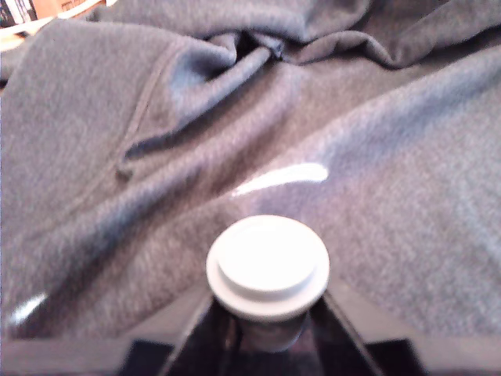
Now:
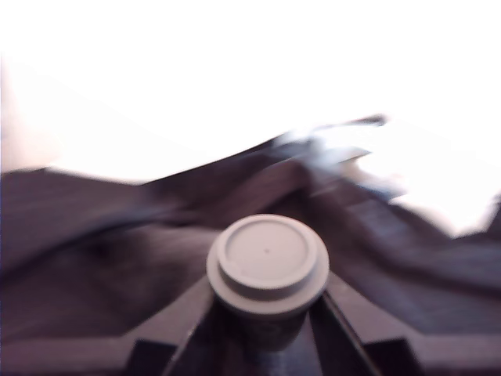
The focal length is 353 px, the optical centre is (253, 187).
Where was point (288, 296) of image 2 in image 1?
moved
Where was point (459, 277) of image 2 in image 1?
out of view
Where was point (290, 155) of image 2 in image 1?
out of view
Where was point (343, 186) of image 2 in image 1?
out of view
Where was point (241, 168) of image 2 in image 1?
out of view
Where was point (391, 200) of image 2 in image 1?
out of view
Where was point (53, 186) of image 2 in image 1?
out of view
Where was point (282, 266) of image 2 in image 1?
moved
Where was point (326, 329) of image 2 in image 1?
on the gripper
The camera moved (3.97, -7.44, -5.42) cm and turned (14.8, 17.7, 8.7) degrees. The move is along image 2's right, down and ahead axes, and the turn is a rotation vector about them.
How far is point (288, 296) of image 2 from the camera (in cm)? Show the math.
In image 1: it moved, so can't triangulate
Depth by eye ≈ 9.2 cm
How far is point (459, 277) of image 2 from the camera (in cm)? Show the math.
In image 1: out of view, so can't triangulate
Depth by eye ≈ 34.1 cm
